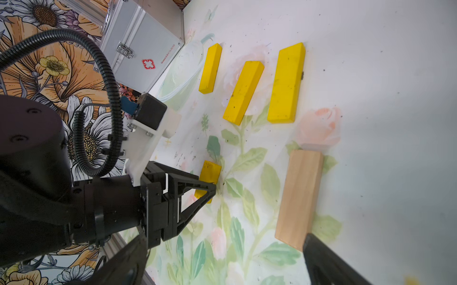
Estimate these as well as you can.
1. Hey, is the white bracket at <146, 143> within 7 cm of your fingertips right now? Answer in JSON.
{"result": false}
